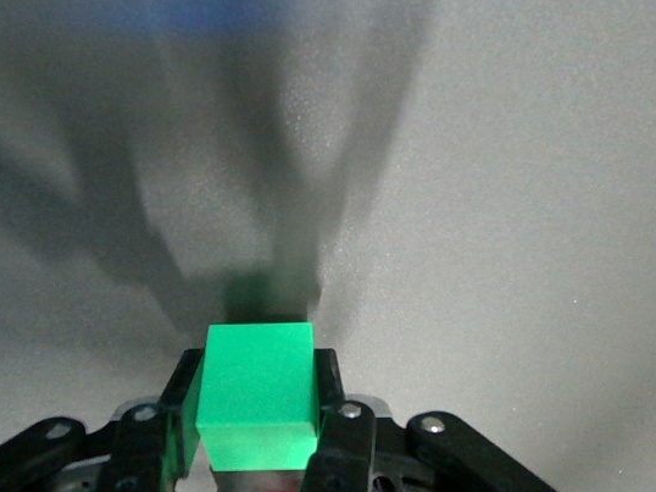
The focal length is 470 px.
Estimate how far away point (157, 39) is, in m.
0.10
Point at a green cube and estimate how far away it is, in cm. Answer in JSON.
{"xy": [257, 410], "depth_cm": 12.9}
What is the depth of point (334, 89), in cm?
11.5
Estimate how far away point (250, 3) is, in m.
0.10
